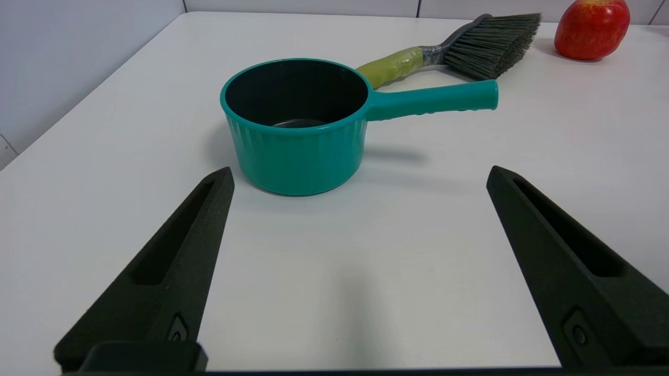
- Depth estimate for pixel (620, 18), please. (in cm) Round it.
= 42
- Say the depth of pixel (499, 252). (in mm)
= 222
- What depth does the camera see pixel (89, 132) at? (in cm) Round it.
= 32
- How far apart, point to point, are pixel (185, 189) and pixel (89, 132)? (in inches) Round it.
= 6
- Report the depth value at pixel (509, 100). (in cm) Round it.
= 38
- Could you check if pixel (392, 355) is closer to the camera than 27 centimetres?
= yep
